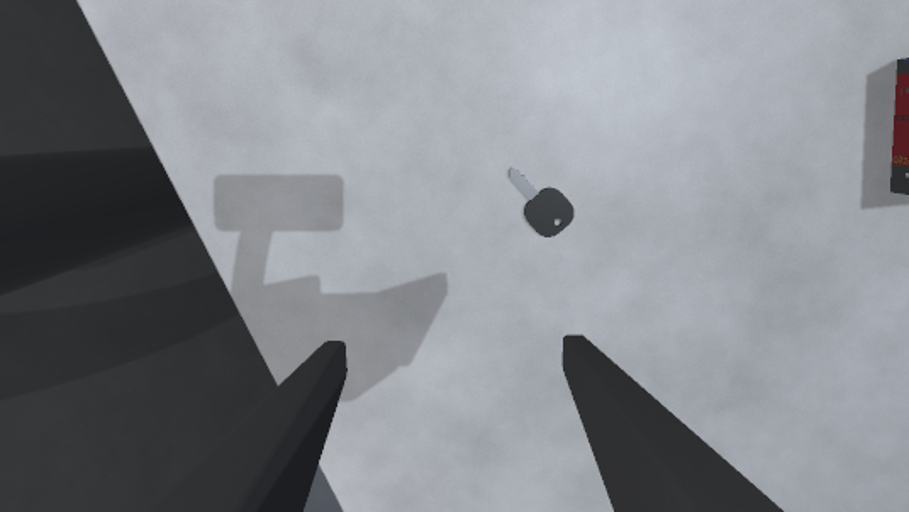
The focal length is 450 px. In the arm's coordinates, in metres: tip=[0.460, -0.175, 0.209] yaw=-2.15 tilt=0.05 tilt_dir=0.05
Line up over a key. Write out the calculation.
Key: pixel (543, 207)
Going straight down, the gripper lands at: (459, 243)
Error right in the picture ≈ 0.045 m
Error up in the picture ≈ 0.020 m
Picture right, in the arm's axes = (cos(yaw), sin(yaw)) = (cos(-2.15), sin(-2.15)) = (-0.547, -0.837)
Picture up, in the arm's axes = (-sin(yaw), cos(yaw)) = (0.837, -0.547)
Move = error right * picture right + error up * picture up = 0.045 * (-0.547, -0.837) + 0.020 * (0.837, -0.547) = (-0.008, -0.049) m
Goal = tip + move = (0.460, -0.175) + (-0.008, -0.049) = (0.452, -0.224) m
Length of the move = sqrt((-0.008)^2 + (-0.049)^2) = 0.050 m
Lined up before the move (within 0.02 m)? 0.050 >= 0.02, so no
